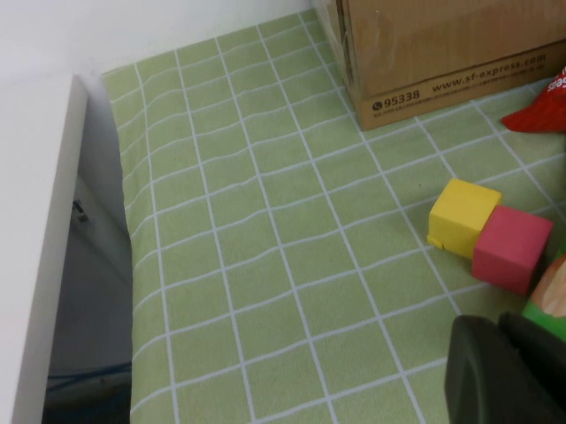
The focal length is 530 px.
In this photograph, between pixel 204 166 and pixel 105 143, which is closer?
pixel 204 166

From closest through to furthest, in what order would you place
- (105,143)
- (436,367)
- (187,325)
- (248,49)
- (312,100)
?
(436,367)
(187,325)
(312,100)
(248,49)
(105,143)

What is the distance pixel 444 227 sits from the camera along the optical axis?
360 mm

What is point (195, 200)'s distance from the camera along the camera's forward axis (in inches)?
17.97

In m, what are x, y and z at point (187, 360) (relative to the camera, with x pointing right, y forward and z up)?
(-0.063, 0.365, -0.097)

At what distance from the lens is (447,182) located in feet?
1.362

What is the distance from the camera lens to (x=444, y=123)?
453mm

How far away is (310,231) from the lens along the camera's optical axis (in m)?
0.411

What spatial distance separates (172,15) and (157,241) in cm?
27.5

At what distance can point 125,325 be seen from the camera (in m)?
0.934

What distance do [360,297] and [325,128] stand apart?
176mm

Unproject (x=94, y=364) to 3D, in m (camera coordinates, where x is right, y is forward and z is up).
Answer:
(-0.350, 1.015, -0.275)

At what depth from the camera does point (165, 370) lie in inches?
14.33

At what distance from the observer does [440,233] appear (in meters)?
0.368

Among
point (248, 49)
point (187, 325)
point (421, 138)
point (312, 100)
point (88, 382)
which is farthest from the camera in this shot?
point (88, 382)

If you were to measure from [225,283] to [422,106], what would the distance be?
0.224 meters

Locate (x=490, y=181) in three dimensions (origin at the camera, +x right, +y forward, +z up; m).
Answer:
(0.159, 0.407, 0.028)

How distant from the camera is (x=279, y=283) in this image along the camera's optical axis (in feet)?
1.272

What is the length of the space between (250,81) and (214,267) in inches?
8.71

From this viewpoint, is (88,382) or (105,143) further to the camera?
(88,382)

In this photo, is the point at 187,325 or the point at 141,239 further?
the point at 141,239

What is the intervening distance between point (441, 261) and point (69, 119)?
0.399m

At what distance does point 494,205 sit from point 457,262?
1.85 inches
